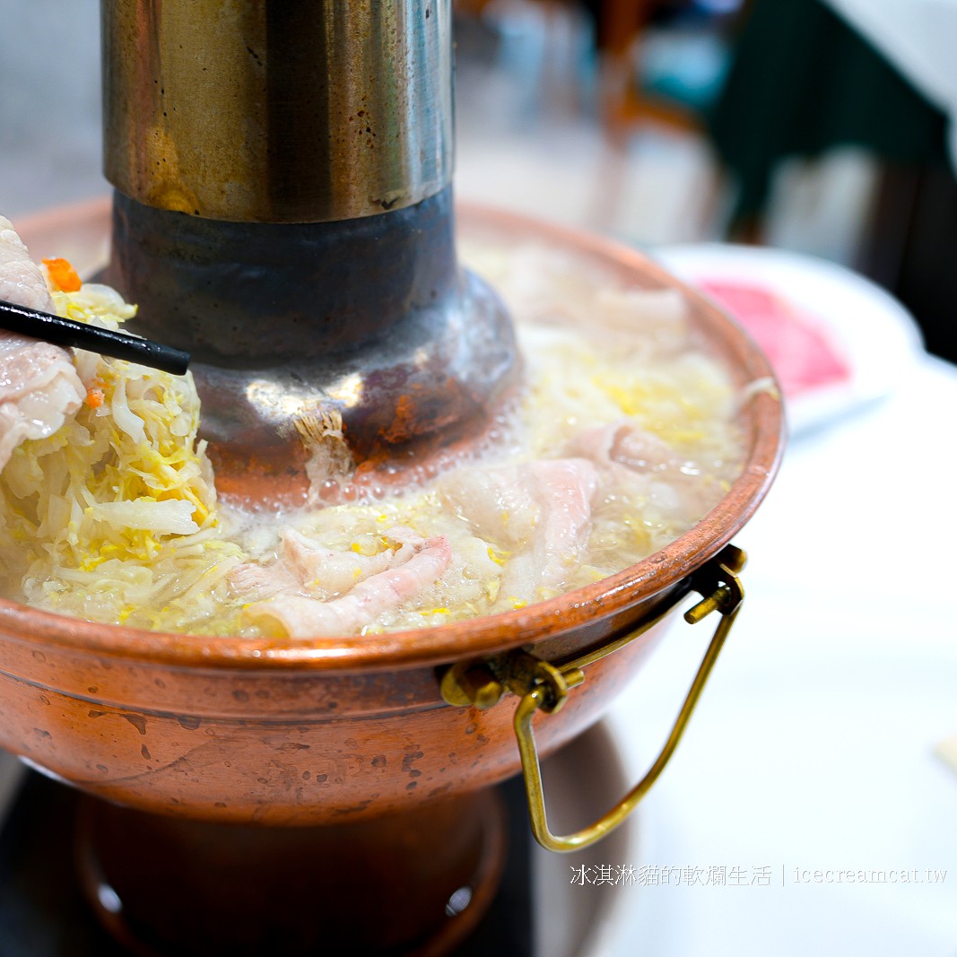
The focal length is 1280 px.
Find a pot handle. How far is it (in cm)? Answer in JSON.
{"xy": [569, 674], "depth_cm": 37.4}
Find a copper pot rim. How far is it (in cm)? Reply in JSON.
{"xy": [345, 646], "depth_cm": 35.0}
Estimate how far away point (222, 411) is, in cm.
45.0
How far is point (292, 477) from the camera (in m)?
0.452
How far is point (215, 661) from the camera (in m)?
0.349
